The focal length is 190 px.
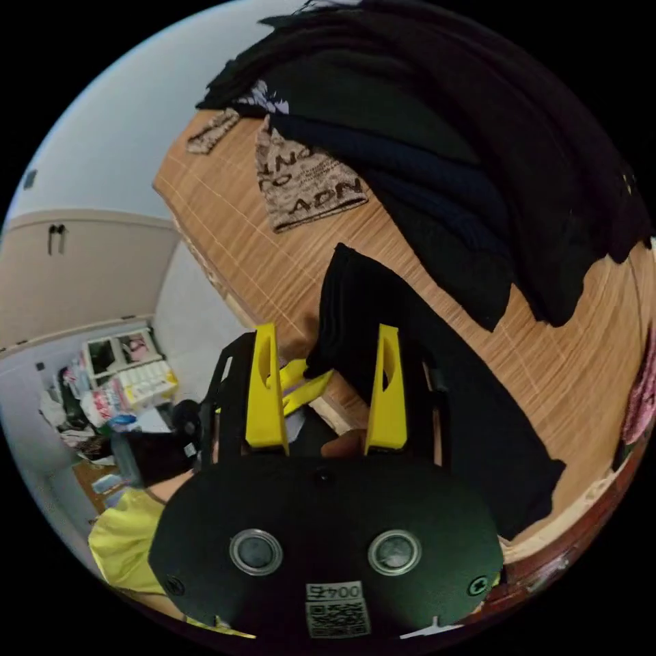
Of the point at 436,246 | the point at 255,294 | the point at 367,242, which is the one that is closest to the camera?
the point at 436,246

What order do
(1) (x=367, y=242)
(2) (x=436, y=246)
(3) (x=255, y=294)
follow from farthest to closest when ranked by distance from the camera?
1. (3) (x=255, y=294)
2. (1) (x=367, y=242)
3. (2) (x=436, y=246)

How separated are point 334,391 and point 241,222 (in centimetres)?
43.2

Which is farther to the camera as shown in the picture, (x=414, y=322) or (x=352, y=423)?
(x=352, y=423)

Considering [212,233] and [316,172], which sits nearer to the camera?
[316,172]

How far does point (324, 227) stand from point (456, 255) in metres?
0.235

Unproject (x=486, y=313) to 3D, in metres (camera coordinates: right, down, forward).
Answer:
(0.262, -0.032, 0.252)

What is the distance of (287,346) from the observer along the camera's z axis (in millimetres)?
381

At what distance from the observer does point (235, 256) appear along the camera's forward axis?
15.29 inches

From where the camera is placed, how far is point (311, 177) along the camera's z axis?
30.5 cm

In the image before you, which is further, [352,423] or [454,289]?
[352,423]

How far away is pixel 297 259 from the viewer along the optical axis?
349mm

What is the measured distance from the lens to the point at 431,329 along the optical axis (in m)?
0.292

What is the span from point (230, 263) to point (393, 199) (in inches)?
14.50

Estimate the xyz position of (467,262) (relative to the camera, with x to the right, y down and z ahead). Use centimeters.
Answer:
(21.5, -11.0, 23.7)

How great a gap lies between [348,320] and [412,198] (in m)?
0.226

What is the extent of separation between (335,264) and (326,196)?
0.446 feet

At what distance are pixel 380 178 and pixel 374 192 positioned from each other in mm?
34

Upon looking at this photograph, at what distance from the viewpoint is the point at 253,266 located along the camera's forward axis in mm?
377

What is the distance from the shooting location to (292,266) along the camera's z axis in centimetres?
35.3

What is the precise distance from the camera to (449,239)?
0.237 m

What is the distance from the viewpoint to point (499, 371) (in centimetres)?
27.3

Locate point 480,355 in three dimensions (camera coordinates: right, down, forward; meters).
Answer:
(0.275, 0.040, 0.281)
